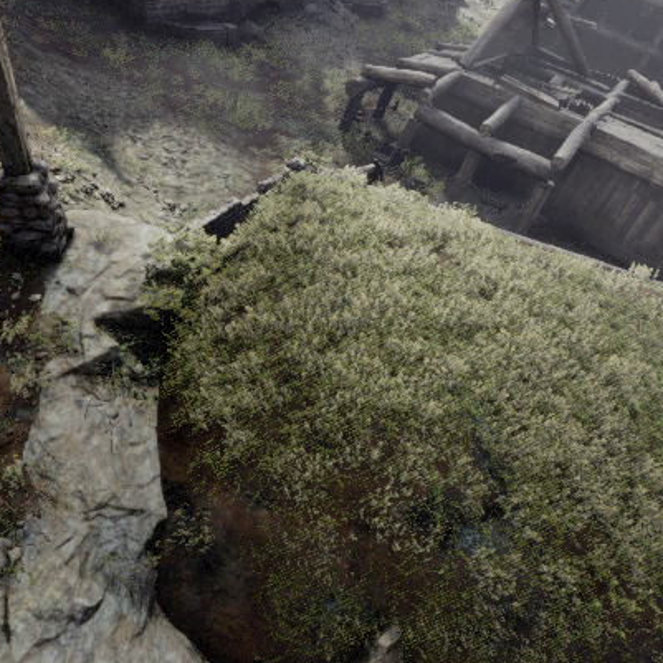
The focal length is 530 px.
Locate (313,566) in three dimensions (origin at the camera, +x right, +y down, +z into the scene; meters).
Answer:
(-0.17, 2.38, 5.85)

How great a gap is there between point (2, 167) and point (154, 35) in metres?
13.2

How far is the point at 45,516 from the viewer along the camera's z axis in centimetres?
567

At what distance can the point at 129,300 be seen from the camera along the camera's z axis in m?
7.72

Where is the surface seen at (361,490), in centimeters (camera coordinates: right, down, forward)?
(35, 171, 612)

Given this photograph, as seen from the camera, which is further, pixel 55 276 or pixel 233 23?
pixel 233 23

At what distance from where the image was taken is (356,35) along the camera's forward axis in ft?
75.8

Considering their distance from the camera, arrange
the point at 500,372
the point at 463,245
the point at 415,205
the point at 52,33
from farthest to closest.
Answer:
the point at 52,33 → the point at 415,205 → the point at 463,245 → the point at 500,372

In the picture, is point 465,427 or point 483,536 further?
point 465,427

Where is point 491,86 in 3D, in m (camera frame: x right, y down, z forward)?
(5.18, -7.91, 15.94)

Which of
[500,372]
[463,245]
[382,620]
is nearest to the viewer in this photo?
[382,620]

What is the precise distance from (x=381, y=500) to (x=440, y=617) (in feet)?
4.15

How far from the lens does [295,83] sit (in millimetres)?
18742

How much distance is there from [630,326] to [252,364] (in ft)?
19.4

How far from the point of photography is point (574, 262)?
9.93 metres

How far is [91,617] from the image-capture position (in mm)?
5240

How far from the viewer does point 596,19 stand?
27.7 meters

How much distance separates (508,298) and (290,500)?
434 centimetres

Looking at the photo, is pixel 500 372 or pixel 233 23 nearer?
pixel 500 372

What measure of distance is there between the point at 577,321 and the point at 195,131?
11.9 meters

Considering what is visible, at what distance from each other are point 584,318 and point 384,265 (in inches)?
130

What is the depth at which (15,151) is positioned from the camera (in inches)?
264

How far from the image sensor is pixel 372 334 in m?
7.03
